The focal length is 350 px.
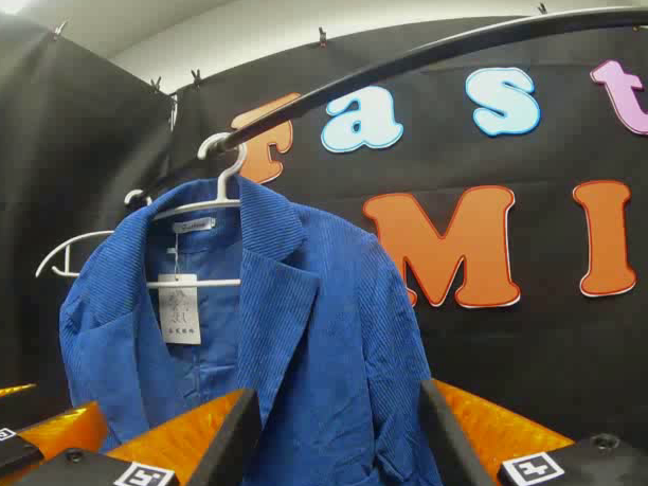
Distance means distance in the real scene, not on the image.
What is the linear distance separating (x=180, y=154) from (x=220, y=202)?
1.016 meters

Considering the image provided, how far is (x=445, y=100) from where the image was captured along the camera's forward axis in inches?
32.86

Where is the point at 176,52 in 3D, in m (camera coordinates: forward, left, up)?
(1.506, 0.844, 1.225)

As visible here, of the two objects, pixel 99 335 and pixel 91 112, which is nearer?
pixel 99 335

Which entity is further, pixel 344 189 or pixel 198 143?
pixel 198 143

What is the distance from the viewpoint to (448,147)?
81.6 cm

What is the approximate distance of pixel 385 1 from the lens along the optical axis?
104.4cm

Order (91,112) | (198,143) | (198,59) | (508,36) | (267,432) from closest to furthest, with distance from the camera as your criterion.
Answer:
(508,36) → (267,432) → (91,112) → (198,143) → (198,59)

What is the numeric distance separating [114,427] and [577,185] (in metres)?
1.021

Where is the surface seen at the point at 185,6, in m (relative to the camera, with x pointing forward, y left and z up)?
(1.422, 0.833, 1.594)

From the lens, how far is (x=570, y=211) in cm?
66.2

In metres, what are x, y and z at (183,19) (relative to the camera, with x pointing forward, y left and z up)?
(1.521, 0.872, 1.557)

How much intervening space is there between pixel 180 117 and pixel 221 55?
0.417 m

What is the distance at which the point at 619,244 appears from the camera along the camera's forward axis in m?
0.597

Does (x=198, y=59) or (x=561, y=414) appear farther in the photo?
(x=198, y=59)

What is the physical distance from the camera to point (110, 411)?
27.8 centimetres

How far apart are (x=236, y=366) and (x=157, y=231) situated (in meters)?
0.214

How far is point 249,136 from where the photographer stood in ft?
1.228

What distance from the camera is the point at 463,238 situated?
776mm

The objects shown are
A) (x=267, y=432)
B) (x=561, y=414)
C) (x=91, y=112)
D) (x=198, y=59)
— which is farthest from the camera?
(x=198, y=59)

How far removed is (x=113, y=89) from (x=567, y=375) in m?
1.796

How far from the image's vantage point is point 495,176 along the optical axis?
75.3 centimetres

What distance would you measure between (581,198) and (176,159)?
4.550ft
